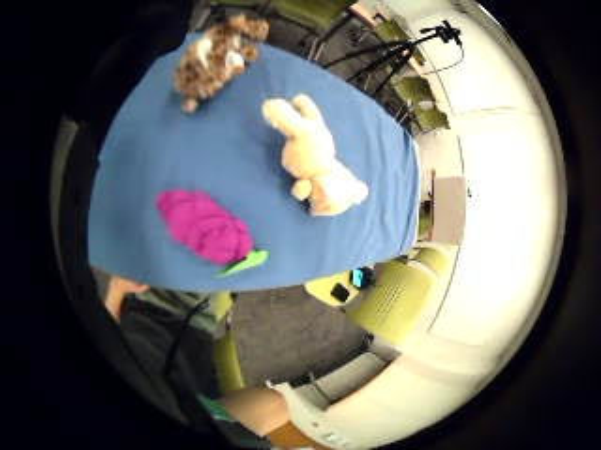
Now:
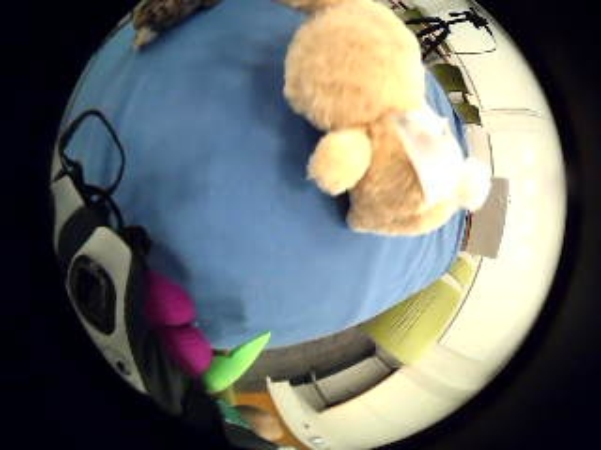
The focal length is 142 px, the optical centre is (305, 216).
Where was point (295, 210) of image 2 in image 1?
[289, 210]
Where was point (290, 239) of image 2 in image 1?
[287, 221]
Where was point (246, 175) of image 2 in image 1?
[270, 197]
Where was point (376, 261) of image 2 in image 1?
[330, 235]
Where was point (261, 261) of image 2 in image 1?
[276, 231]
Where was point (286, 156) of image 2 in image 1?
[284, 189]
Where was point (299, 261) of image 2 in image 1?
[291, 232]
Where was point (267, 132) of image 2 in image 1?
[277, 180]
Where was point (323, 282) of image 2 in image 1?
[302, 243]
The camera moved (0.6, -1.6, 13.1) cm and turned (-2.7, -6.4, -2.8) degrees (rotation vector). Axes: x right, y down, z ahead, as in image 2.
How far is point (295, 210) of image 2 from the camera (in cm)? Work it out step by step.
Same point in image 1: (289, 210)
Lens distortion: small
With the camera's turn undone = (289, 210) rotated by (2.7, 6.4, 2.8) degrees = (305, 203)
Parallax in x = 305 − 295 = 10 px
Pixels from centre = 305 − 305 = 0 px
Depth = (focal length × move right − pixels from centre × move ahead) / parallax = (142 × 0.6 − 0 × 13.1) / 10 = (85.2 − 0) / 10 = 85.2 / 10 = 8.5 cm
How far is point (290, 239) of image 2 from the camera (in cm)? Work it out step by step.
Same point in image 1: (287, 221)
Lens distortion: small
With the camera's turn undone = (287, 221) rotated by (2.7, 6.4, 2.8) degrees = (303, 214)
Parallax in y = 214 − 239 = -25 px
Pixels from centre = 214 − 216 = -2 px
Depth = (focal length × move down − pixels from centre × move ahead) / parallax = (142 × (-1.6) − (-2) × 13.1) / (-25) = (-227.2 − (-26.2)) / (-25) = -201 / (-25) = 8.0 cm
